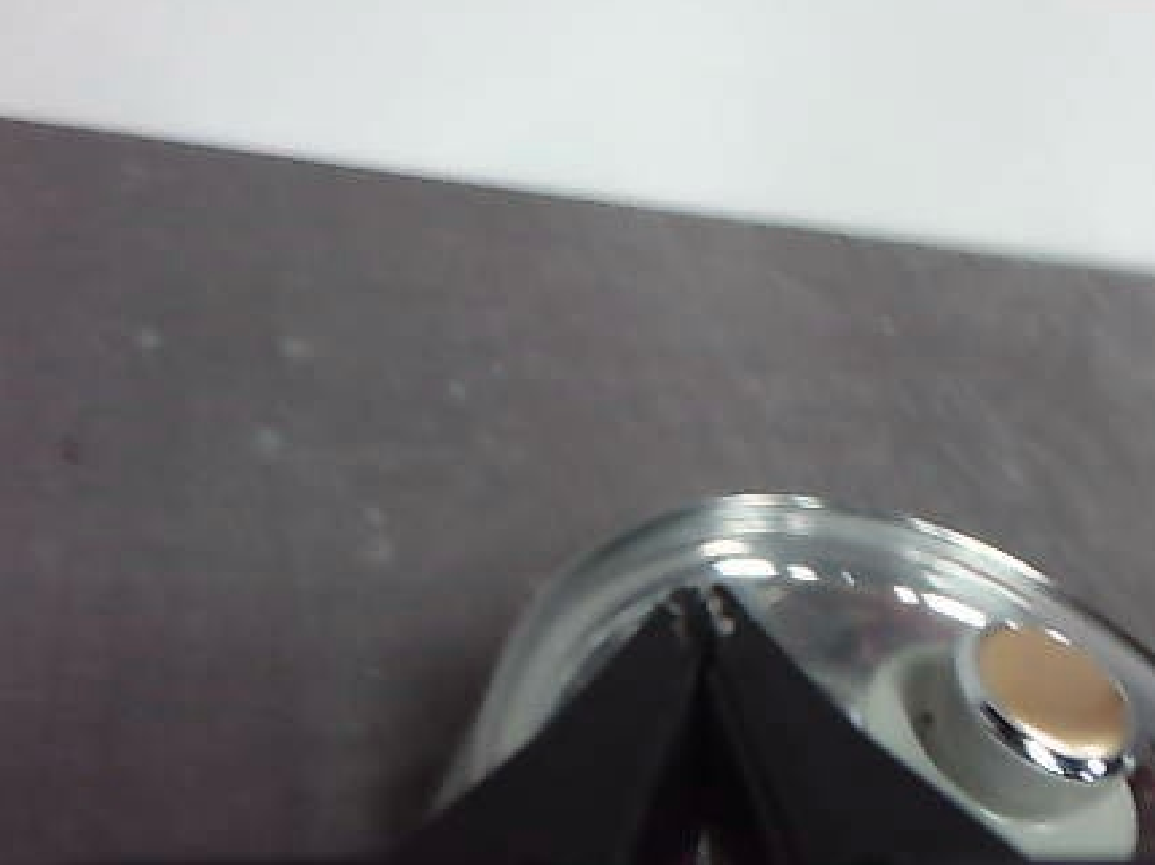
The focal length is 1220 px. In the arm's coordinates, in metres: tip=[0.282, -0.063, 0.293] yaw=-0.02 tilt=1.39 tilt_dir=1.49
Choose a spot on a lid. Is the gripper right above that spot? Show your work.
Lid: pixel (898, 595)
Going straight down, the gripper lands: below the picture
Gap right in the picture: about 0.116 m
Gap up in the picture: about 0.205 m
Picture right, in the arm's axes = (cos(yaw), sin(yaw)) = (cos(-0.02), sin(-0.02)) = (1.000, -0.020)
Picture up, in the arm's axes = (-sin(yaw), cos(yaw)) = (0.020, 1.000)
Move = gap right * picture right + gap up * picture up = 0.116 * (1.000, -0.020) + 0.205 * (0.020, 1.000) = (0.120, 0.203) m
New position = tip + move = (0.282, -0.063) + (0.120, 0.203) = (0.402, 0.140) m
Length of the move = sqrt(0.120^2 + 0.203^2) = 0.236 m
Lined up (within 0.02 m)? 0.236 >= 0.02, so no
